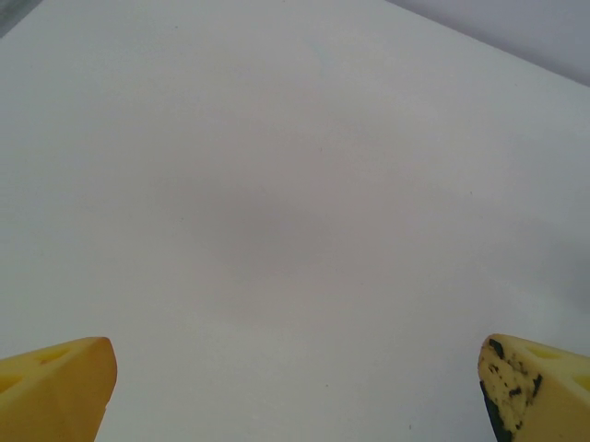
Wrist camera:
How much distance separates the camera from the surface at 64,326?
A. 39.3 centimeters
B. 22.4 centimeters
B.
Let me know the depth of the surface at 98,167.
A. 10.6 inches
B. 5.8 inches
A.
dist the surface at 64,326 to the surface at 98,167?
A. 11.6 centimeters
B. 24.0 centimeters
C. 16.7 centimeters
A.
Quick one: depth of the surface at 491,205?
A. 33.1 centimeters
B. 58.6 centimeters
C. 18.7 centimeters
A.
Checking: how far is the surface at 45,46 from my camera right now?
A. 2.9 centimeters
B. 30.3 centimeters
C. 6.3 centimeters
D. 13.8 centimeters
B.
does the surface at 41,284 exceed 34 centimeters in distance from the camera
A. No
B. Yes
A.
